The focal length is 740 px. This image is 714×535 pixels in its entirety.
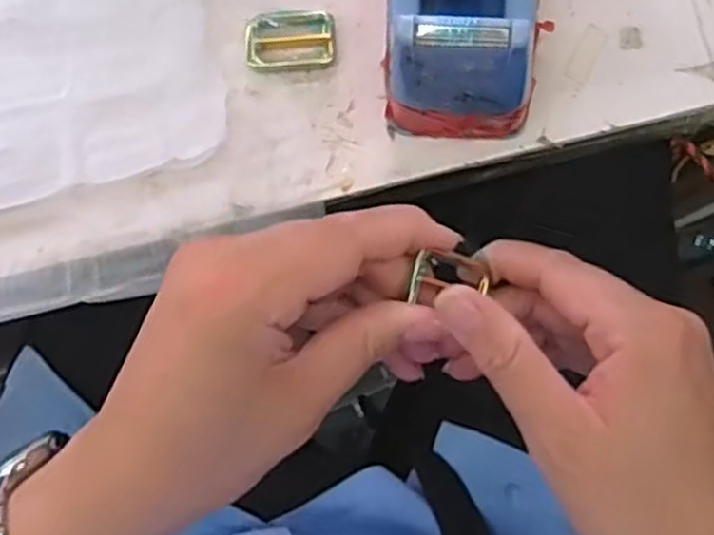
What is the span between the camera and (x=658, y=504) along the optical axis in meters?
0.258

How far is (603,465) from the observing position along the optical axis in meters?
0.265

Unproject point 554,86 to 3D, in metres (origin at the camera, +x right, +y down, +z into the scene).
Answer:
(0.106, -0.097, 0.377)

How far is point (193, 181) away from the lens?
39.0 cm

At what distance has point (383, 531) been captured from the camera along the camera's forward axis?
0.433 metres

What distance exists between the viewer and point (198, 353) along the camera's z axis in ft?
0.861

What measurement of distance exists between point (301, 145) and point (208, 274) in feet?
0.466

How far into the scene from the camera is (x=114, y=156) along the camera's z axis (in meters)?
0.388

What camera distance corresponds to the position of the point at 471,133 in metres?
0.367

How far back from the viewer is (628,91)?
1.221ft

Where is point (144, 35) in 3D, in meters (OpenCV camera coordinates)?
(-0.110, -0.125, 0.392)

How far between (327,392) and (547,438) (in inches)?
3.18

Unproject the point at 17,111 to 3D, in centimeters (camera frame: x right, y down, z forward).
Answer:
(-17.4, -8.4, 39.9)

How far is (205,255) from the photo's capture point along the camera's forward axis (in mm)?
267

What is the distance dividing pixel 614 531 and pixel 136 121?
0.289 m
